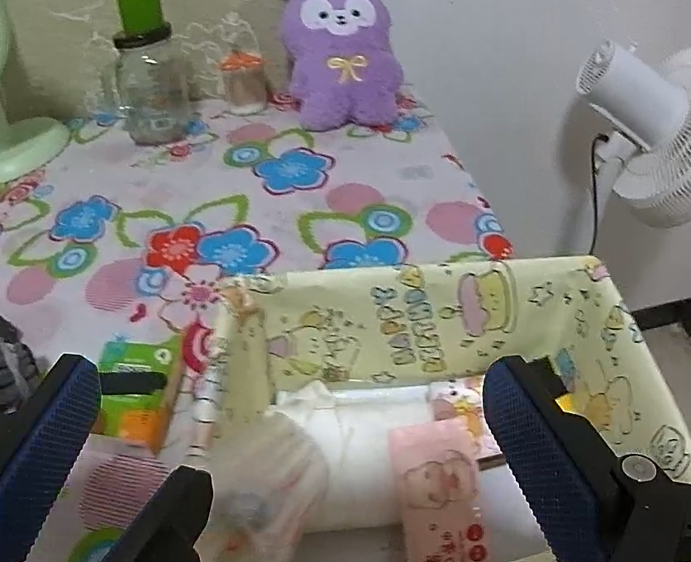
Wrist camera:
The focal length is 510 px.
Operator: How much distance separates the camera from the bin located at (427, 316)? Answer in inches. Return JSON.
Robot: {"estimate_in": 10.1}
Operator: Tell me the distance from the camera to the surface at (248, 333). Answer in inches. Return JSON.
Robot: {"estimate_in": 9.5}
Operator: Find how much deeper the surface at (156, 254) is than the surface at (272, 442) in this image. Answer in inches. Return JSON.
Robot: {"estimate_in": 8.4}
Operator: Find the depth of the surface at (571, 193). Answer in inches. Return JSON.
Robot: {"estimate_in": 34.5}
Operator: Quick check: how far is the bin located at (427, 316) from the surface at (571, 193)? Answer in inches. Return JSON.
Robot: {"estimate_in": 29.5}
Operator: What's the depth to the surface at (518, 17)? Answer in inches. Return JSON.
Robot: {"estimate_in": 25.7}
